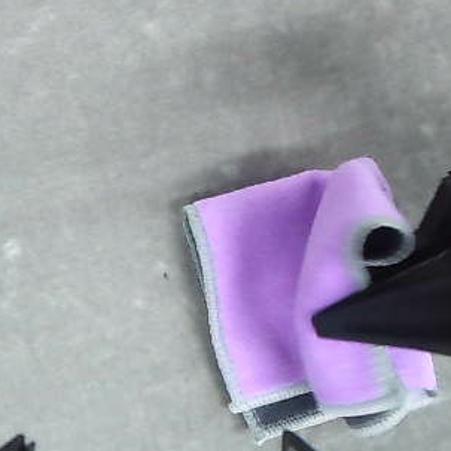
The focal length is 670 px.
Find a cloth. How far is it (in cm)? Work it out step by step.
Location: (286, 246)
Edges: (286, 177), (343, 419)
Size in the image = √((343 - 286)² + (419 - 177)²) = 249 px
Physical size ≈ 12.8 cm
Distance = focal length × physical size / size in the image = 670 × 12.8 / 249 = 34.4 cm
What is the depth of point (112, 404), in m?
0.345
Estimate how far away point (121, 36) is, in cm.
37.2
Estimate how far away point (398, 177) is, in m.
0.398
